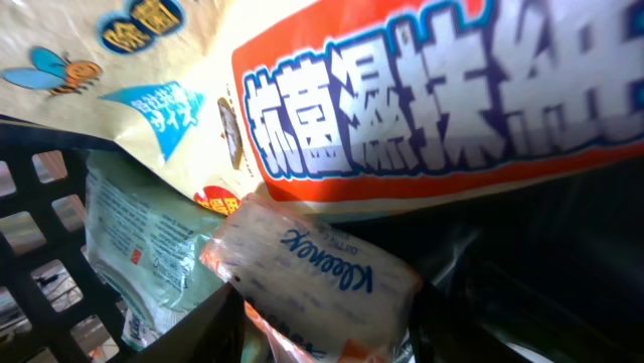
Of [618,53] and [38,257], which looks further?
[38,257]

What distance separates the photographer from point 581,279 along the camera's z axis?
8.9 centimetres

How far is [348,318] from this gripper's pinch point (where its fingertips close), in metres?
0.021

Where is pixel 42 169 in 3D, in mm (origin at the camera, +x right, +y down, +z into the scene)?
(-151, -7, 173)

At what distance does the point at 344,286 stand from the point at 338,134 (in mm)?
36

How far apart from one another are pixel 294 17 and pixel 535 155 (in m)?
0.049

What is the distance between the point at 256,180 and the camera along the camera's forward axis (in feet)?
0.313

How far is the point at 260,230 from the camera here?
0.089 meters

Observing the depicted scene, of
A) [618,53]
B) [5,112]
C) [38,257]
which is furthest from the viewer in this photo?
[38,257]

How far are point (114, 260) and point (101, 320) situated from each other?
0.065 m

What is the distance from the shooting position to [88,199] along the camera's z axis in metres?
0.156

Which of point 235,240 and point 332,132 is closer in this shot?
point 332,132

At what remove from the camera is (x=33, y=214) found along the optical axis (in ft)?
0.558

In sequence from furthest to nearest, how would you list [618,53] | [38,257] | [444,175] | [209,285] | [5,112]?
[38,257] → [209,285] → [5,112] → [444,175] → [618,53]

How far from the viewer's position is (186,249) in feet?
0.383

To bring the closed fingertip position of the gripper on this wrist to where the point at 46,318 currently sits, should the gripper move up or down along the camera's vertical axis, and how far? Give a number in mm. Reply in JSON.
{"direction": "down", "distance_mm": 35}

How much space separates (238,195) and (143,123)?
40 mm

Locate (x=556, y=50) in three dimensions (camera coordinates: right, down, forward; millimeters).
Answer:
(27, -15, 38)

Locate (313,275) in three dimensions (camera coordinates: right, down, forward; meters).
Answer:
(-0.003, 0.023, 0.080)

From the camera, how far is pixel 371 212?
78mm

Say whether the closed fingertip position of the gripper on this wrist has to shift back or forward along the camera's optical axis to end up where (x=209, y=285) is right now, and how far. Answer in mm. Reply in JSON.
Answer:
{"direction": "forward", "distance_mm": 22}

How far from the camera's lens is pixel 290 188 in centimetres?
8.7

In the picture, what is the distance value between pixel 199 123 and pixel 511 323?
0.109 m

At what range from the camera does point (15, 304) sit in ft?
0.513

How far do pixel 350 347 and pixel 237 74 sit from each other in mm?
71

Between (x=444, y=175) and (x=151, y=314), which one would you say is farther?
(x=151, y=314)

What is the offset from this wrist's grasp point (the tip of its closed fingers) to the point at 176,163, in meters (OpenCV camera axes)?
(-0.050, -0.040, 0.017)
